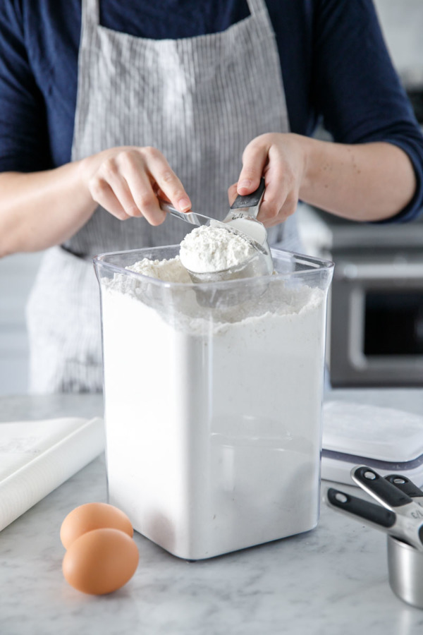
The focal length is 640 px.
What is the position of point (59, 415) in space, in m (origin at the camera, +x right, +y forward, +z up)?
(-0.20, 0.85, -0.13)

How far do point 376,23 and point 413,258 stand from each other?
1.04 meters

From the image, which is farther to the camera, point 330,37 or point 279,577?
point 330,37

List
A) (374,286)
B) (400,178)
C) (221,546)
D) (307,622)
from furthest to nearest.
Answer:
(374,286) → (400,178) → (221,546) → (307,622)

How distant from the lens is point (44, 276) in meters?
1.19

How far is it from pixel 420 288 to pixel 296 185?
1.31 m

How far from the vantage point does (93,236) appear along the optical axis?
1.08 meters

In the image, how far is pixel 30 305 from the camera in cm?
122

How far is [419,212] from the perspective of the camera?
108cm

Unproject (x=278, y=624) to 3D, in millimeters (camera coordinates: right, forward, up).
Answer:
(46, 437, -208)

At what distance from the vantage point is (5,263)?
6.73ft

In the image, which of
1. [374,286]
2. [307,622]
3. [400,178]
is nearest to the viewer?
[307,622]

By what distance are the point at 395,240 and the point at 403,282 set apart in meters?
0.15

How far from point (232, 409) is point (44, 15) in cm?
77

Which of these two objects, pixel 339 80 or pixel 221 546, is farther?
pixel 339 80

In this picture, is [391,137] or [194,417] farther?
[391,137]

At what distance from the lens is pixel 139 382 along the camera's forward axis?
20.9 inches

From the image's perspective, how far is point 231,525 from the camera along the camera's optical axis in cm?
52

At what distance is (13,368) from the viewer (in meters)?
2.11

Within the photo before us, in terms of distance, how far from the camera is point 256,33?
102 cm

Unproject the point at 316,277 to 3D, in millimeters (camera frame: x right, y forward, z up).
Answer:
(85, 525, 33)

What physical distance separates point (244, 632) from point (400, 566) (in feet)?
0.38

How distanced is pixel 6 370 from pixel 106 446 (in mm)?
1606
